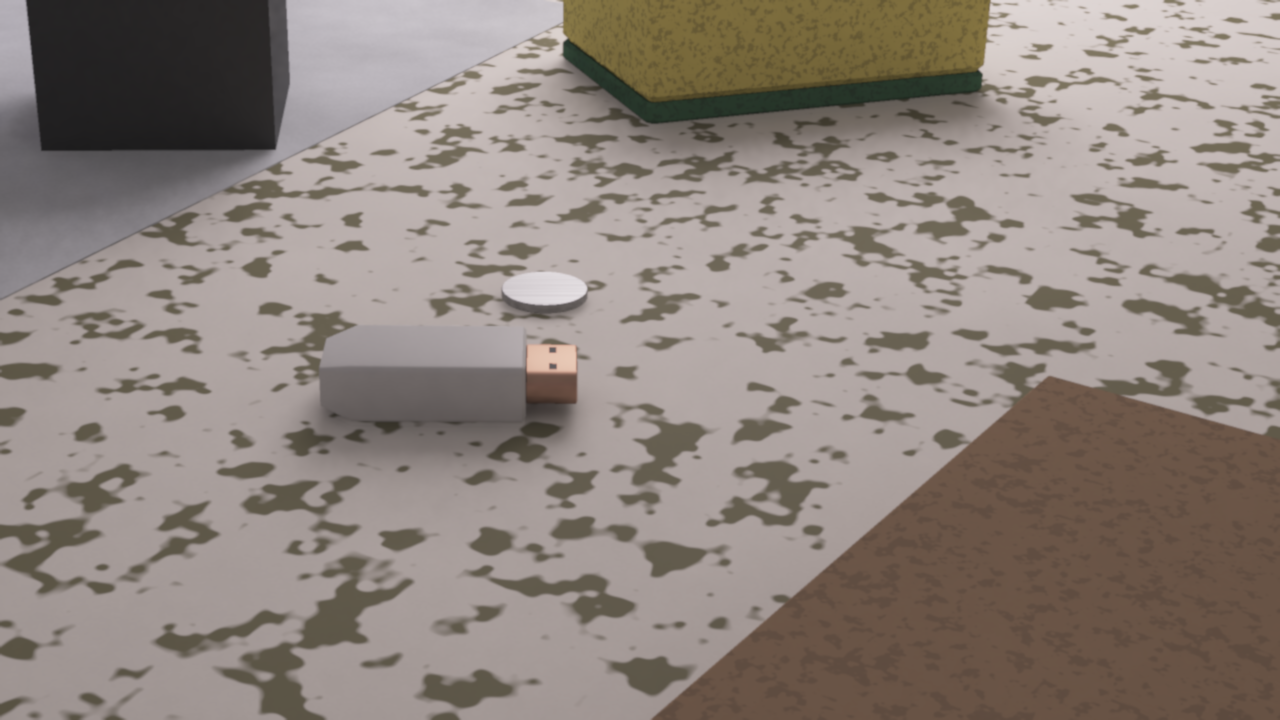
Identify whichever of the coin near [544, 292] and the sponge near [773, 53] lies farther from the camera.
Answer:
The sponge is farther.
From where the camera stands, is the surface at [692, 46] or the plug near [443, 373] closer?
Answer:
The plug near [443, 373].
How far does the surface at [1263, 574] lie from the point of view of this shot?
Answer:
It's 28.6 cm away.
